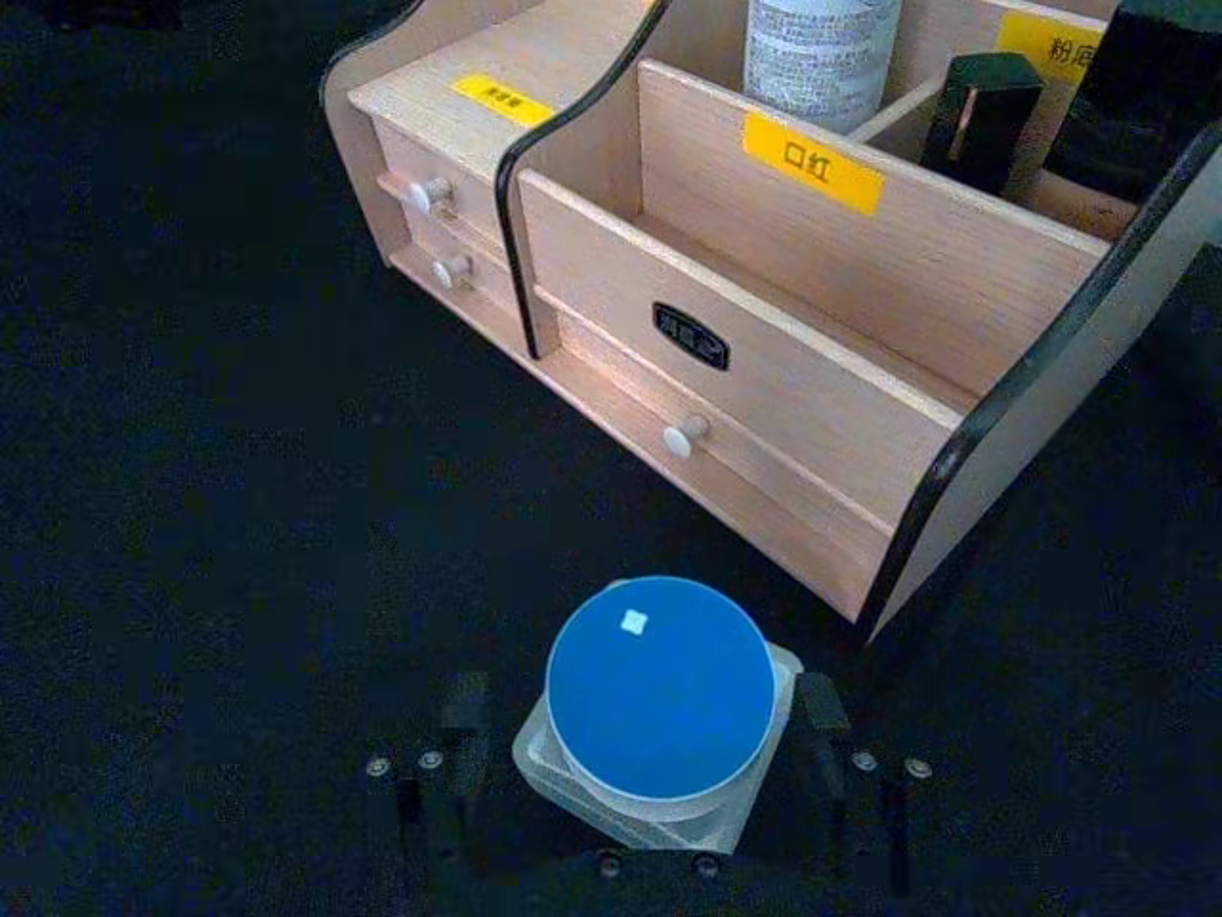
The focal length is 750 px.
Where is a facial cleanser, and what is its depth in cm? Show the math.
Pixel: (823, 46)
Edge pixels: (746, 56), (889, 68)
Size in pixels = sqrt((889 - 746)^2 + (68 - 56)^2) = 144 px
True size: about 4.3 cm
Distance from the camera = focal length * true size / size in pixels = 750 * 4.3 / 144 = 22.4 cm
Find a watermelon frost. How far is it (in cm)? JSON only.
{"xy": [659, 690], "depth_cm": 16.5}
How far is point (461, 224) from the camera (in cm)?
30.0
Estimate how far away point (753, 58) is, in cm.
23.2
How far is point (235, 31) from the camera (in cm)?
55.2
